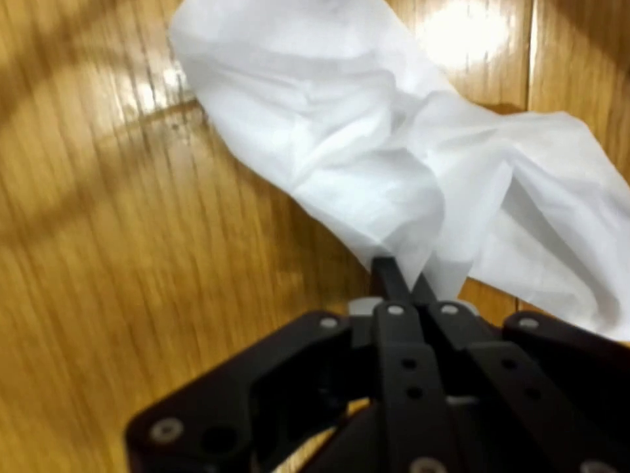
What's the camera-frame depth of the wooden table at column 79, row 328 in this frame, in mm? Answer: Its depth is about 190 millimeters.
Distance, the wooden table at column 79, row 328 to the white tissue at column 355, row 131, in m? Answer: approx 0.132 meters
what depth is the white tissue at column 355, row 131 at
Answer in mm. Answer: The camera is 156 millimeters from the white tissue at column 355, row 131.
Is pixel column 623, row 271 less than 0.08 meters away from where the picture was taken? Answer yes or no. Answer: No
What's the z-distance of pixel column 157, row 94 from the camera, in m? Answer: Its depth is about 0.159 meters.
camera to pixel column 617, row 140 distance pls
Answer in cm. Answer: It's roughly 17.7 centimeters from the lens.
